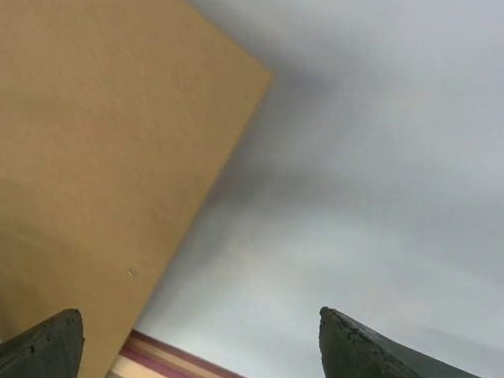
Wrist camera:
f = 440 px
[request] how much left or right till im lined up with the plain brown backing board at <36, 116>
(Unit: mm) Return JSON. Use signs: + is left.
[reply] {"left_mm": 98}
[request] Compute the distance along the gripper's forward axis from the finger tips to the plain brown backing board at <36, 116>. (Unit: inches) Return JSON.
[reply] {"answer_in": 5.9}
